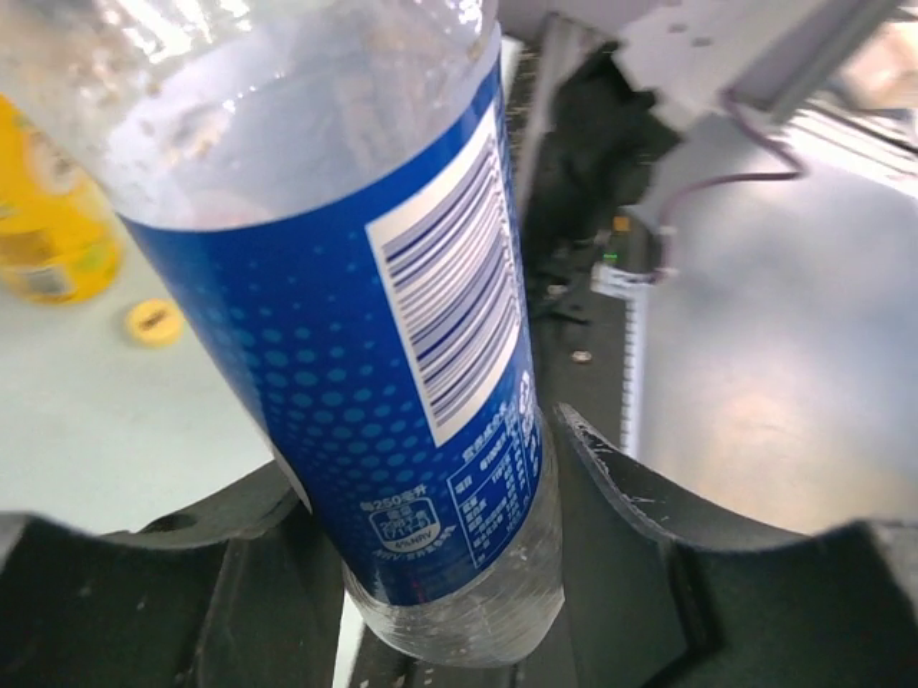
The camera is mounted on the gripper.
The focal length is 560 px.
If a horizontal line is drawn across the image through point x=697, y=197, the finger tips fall below it.
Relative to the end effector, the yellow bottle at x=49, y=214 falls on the left.
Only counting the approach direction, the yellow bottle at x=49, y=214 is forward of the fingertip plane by 6.1 inches.
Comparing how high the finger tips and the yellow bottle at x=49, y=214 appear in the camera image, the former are lower.
